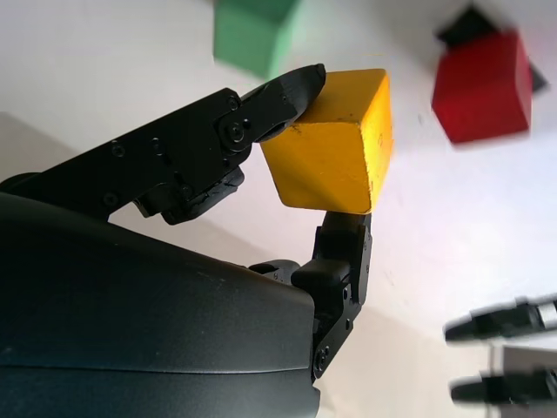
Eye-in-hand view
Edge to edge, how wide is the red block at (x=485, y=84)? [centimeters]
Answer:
6.3 cm
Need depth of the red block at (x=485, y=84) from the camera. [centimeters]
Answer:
19.5 cm
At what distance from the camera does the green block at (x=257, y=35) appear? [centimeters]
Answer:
21.8 cm
